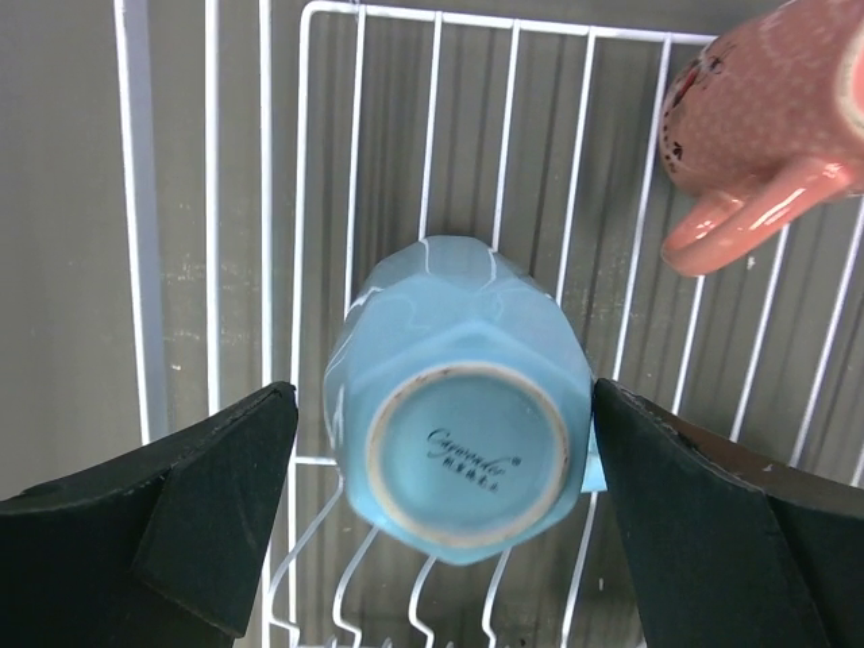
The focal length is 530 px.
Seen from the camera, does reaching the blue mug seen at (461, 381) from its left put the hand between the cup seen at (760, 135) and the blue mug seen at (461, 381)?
No

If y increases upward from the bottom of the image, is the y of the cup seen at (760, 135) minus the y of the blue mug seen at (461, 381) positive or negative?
Positive

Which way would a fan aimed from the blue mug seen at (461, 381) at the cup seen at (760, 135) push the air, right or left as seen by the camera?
Right

